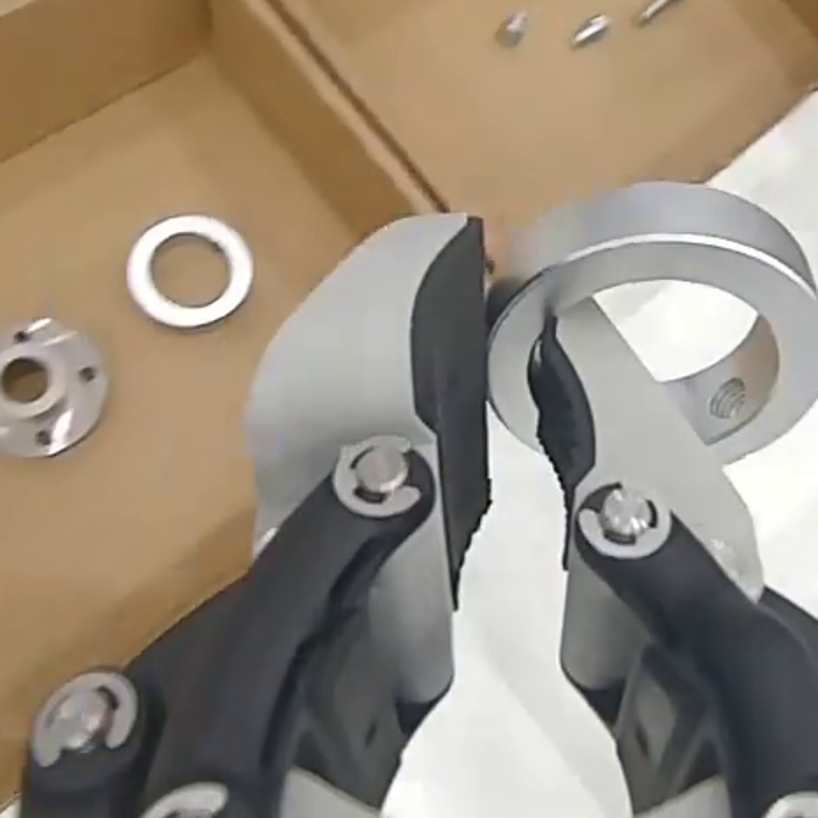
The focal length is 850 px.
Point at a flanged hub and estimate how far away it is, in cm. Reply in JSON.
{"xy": [29, 401], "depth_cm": 33.5}
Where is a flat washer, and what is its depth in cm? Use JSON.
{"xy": [192, 270], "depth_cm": 37.5}
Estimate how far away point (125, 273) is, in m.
0.367
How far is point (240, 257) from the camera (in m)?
0.371
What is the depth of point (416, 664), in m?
0.091
